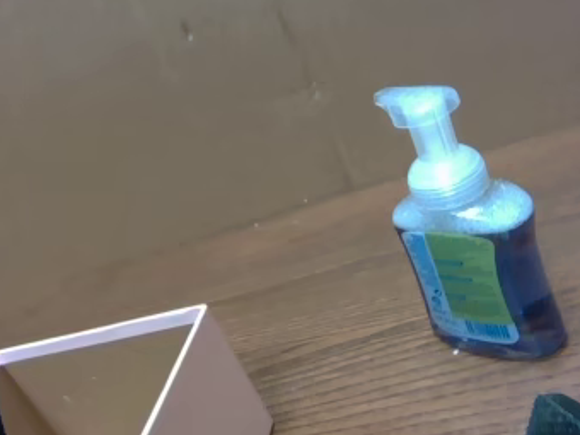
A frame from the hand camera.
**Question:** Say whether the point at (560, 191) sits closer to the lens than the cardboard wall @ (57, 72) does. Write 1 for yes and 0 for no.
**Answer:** 1

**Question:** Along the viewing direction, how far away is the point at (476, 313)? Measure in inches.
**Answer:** The camera is 13.1 inches from the point at (476, 313).

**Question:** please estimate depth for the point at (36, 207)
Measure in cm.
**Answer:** It's roughly 72.3 centimeters from the lens.

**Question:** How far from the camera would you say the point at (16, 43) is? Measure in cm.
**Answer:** That's 61.5 centimeters.

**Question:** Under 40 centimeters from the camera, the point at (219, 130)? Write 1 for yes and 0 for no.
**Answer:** 0

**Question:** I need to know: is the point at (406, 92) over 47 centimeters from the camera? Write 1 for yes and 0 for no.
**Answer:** 0

